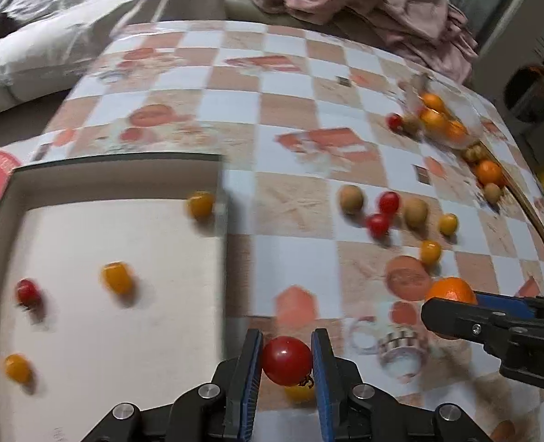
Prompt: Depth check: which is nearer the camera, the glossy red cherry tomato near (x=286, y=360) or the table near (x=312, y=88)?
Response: glossy red cherry tomato

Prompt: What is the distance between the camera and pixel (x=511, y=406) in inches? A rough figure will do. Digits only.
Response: 6

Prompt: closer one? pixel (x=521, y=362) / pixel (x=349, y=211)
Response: pixel (x=521, y=362)

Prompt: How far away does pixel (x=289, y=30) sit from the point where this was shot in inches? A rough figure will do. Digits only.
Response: 16

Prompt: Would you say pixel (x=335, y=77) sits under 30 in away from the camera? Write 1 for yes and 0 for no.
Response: 1

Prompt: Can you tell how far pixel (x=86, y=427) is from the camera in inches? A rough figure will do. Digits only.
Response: 5

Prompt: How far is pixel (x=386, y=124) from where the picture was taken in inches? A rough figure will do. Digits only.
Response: 13

